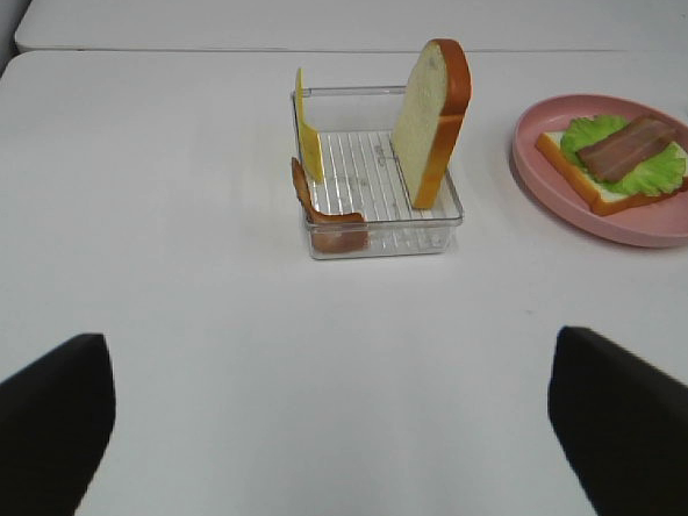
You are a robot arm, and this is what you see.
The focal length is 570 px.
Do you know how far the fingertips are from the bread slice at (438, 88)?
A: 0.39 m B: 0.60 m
A

